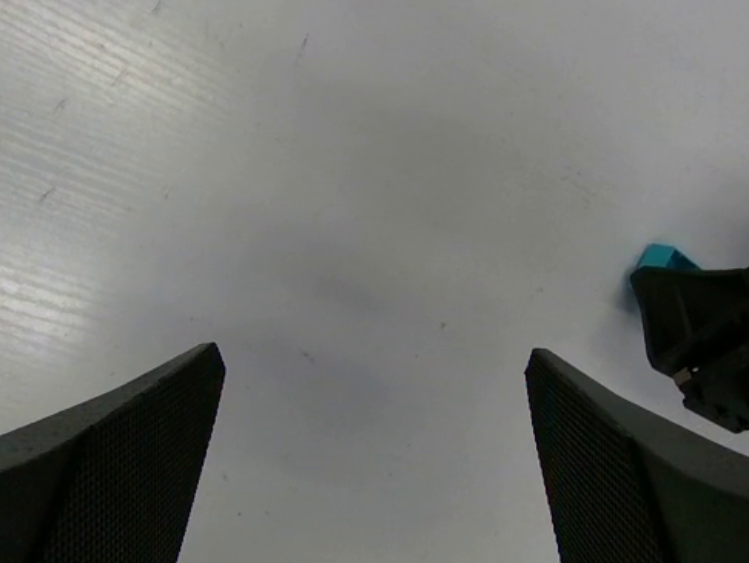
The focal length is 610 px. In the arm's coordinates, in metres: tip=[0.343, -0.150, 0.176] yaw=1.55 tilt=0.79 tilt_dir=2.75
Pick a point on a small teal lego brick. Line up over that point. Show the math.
Small teal lego brick: at (660, 256)
Going straight down, the gripper lands at: (275, 271)
Gap right in the picture ~ 0.225 m
Gap up in the picture ~ 0.002 m
Picture right, in the arm's axes = (cos(yaw), sin(yaw)) = (cos(1.55), sin(1.55)) = (0.021, 1.000)
Picture up, in the arm's axes = (-sin(yaw), cos(yaw)) = (-1.000, 0.021)
Move = gap right * picture right + gap up * picture up = 0.225 * (0.021, 1.000) + 0.002 * (-1.000, 0.021) = (0.003, 0.225) m
New position = tip + move = (0.343, -0.150) + (0.003, 0.225) = (0.346, 0.075) m
Length of the move = sqrt(0.003**2 + 0.225**2) = 0.225 m
Lined up already (within 0.02 m)? 0.225 >= 0.02, so no
